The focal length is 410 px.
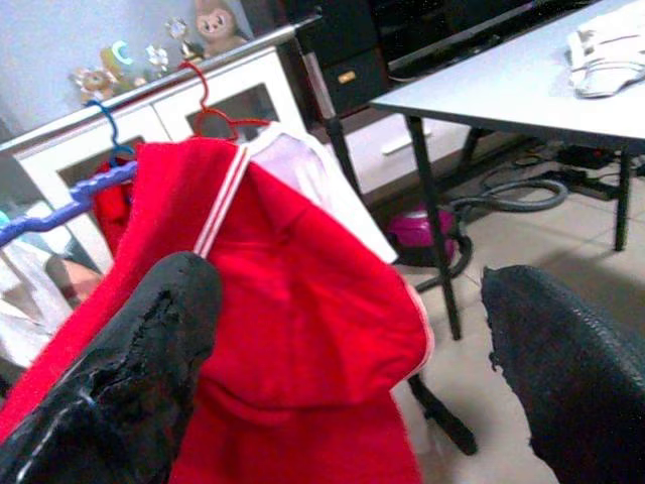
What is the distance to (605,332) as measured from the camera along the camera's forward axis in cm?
6.6

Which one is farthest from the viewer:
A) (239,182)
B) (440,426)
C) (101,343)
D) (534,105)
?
(440,426)

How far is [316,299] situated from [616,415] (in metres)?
0.276

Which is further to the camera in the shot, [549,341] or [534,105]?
[534,105]

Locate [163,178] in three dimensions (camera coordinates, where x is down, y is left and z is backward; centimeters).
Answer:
(-3.6, 9.5, -24.2)

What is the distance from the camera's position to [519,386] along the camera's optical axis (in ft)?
0.282

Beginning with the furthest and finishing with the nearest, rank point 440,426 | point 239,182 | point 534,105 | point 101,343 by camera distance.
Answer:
point 440,426, point 534,105, point 239,182, point 101,343

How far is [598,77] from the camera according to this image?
47.6cm

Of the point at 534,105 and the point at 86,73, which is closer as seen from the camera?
the point at 534,105

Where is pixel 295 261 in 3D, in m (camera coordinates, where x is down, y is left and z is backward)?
(0.018, 0.021, -0.322)

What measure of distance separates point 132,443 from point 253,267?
25.3cm

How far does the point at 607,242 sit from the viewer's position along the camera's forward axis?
1.196 metres

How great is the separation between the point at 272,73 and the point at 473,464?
1.045 metres

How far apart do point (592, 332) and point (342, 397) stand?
0.935 feet

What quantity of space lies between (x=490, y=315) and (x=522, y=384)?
20 mm

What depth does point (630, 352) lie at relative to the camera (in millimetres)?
62

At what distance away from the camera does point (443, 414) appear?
88.7 centimetres

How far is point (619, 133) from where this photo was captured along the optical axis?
39.8cm

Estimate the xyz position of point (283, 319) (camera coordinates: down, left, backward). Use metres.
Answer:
(0.063, 0.030, -0.321)

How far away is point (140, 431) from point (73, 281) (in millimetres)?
544

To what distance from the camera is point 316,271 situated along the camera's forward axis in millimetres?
327

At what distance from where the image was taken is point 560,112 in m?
0.475

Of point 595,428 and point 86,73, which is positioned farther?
point 86,73
